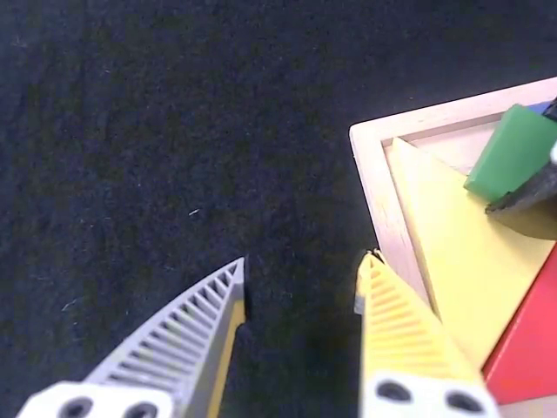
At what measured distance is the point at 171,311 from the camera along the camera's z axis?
104 millimetres

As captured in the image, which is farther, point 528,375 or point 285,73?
point 285,73

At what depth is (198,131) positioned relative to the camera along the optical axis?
17.5 cm

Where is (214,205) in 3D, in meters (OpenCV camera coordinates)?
(-0.023, 0.001, 0.164)

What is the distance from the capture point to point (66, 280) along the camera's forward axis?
16.1cm

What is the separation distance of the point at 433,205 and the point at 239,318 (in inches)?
3.25

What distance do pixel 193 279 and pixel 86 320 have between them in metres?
0.045

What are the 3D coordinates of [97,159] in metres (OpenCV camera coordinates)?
(-0.076, -0.020, 0.177)

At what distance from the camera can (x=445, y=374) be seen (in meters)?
0.076

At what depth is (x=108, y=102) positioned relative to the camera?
0.186m

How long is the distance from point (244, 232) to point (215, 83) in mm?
73

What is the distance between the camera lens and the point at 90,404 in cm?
7.3

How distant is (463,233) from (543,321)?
0.121 ft

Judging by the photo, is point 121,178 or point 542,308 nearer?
point 542,308

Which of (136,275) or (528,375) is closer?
(528,375)

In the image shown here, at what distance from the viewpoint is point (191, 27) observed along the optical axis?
193 mm

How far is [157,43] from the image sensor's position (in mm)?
193
